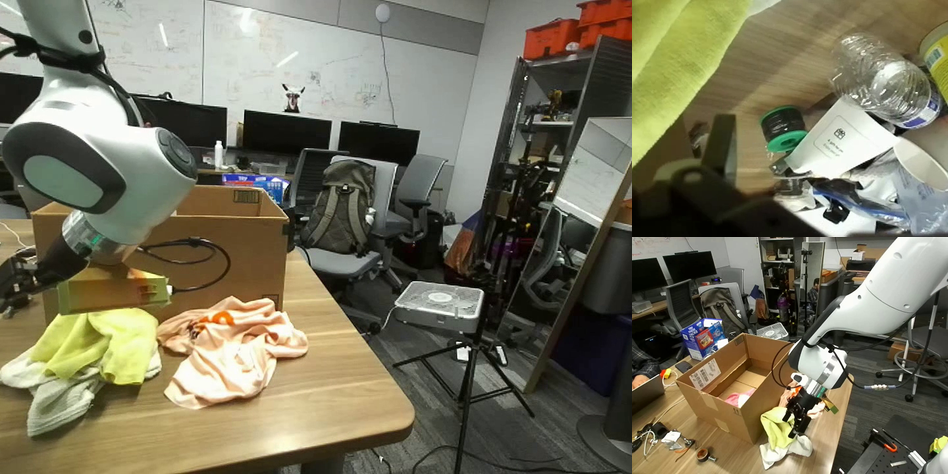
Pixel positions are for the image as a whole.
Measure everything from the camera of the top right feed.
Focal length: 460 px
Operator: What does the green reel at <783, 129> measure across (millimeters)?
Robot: I'd put it at 45 mm.
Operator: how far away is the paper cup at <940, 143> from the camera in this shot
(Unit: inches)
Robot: The camera is 22.6 in from the paper cup at <940, 143>.
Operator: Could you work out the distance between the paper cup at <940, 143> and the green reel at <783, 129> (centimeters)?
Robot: Approximately 21.7 cm.
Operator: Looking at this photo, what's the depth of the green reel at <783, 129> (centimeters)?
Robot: It's about 48.6 cm away.
